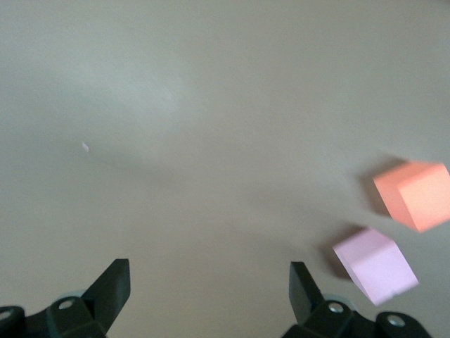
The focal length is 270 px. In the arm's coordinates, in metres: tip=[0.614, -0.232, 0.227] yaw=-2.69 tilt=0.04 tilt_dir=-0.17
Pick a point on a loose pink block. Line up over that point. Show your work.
Loose pink block: at (376, 265)
Going straight down, the gripper lands at: (225, 204)
Gap right in the picture ≈ 0.185 m
Gap up in the picture ≈ -0.064 m
Picture right, in the arm's axes = (cos(yaw), sin(yaw)) = (cos(-2.69), sin(-2.69)) = (-0.900, -0.436)
Picture up, in the arm's axes = (-sin(yaw), cos(yaw)) = (0.436, -0.900)
Move = gap right × picture right + gap up × picture up = 0.185 × (-0.900, -0.436) + (-0.064) × (0.436, -0.900) = (-0.194, -0.023) m
Goal = tip + move = (0.614, -0.232) + (-0.194, -0.023) = (0.420, -0.255) m
Length of the move = √((-0.194)² + (-0.023)²) = 0.195 m
Lined up already (within 0.02 m)? 0.195 ≥ 0.02, so no
